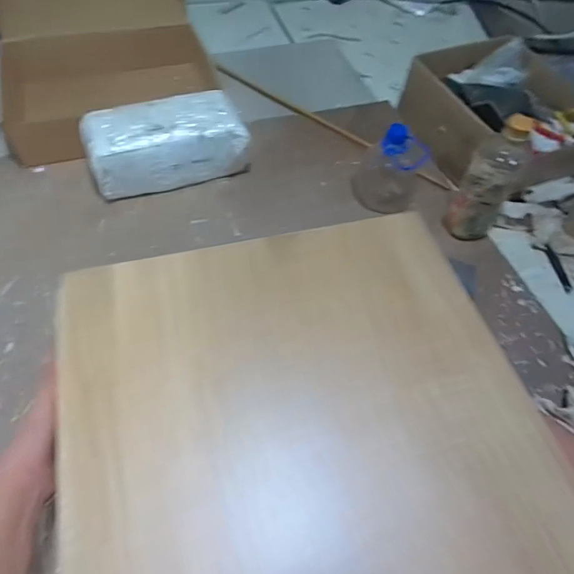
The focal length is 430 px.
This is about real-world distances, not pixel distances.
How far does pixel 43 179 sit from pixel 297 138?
1.499ft

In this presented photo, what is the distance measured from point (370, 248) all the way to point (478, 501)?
0.843ft

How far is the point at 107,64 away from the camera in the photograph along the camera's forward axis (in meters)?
0.849

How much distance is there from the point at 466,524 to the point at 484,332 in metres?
0.180

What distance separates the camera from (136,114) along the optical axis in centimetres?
66.2

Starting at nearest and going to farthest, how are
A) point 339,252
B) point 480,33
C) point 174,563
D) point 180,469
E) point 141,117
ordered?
point 174,563 < point 180,469 < point 339,252 < point 141,117 < point 480,33

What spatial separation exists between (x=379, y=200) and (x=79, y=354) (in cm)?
52.8

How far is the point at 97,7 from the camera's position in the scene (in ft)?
2.821

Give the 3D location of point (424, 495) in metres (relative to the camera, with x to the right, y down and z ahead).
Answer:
(0.109, 0.166, 0.341)

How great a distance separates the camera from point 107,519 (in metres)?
0.316

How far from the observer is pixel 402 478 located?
34.7 centimetres

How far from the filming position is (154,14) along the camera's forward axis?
874 mm

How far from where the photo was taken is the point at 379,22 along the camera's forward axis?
3.840ft

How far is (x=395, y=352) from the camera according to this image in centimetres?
41.2

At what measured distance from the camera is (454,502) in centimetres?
33.7

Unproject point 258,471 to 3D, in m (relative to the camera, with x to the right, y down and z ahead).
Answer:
(-0.022, 0.146, 0.339)

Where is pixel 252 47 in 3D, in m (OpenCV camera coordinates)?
(-0.084, -0.591, 1.060)

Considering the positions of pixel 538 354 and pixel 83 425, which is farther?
pixel 538 354

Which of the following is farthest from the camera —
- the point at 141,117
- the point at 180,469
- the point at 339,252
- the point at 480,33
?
the point at 480,33

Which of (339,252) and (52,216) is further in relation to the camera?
(52,216)

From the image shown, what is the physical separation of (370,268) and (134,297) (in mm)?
246

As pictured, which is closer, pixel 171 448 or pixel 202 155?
pixel 171 448

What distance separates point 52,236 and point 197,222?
0.720 ft
